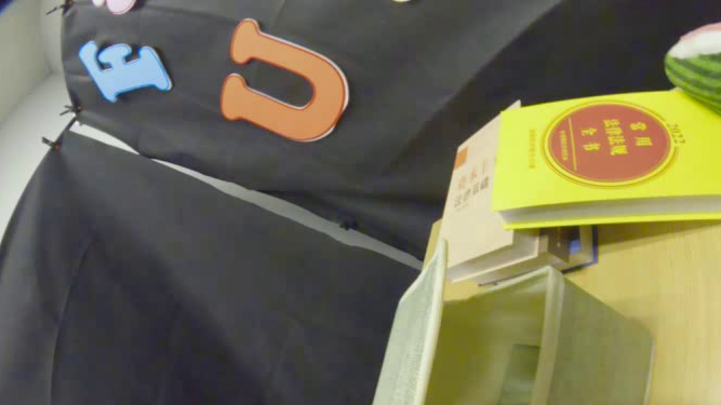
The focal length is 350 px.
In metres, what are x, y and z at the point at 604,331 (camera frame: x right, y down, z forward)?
(0.166, 0.092, 0.178)

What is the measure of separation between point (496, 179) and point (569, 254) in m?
0.136

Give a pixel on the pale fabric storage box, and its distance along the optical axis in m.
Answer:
[563,376], 0.149 m

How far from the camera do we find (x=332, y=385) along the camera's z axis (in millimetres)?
949

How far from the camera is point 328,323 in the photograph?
1020mm

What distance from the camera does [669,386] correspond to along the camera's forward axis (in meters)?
0.163

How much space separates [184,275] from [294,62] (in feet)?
2.692

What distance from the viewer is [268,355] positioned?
0.961m

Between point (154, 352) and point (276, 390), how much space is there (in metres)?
0.440

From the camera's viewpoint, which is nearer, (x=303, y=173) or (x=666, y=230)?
(x=666, y=230)

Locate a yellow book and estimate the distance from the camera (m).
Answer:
[617, 160], 0.257 m

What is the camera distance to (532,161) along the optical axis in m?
0.325

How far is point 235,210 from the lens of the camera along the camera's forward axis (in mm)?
1123

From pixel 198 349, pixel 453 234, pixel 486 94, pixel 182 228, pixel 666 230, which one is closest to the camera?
pixel 666 230

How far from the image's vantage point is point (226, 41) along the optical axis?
0.675 metres

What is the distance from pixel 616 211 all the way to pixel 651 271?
0.098 meters

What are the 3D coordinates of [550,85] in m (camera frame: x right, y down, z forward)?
(0.300, -0.243, 0.490)

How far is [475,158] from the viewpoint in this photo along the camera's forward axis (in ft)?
1.732

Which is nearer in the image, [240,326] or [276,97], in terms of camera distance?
[276,97]
